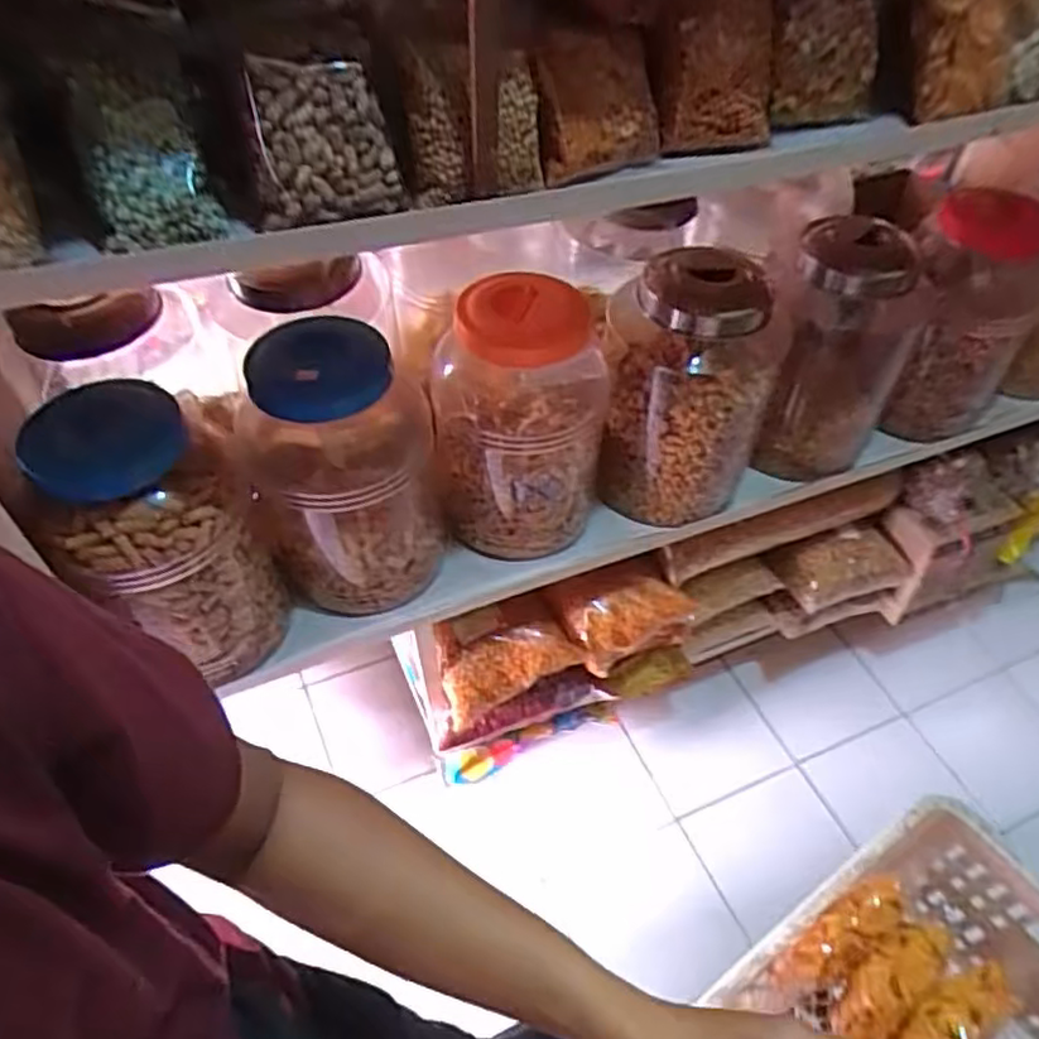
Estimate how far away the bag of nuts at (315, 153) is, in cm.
62.8
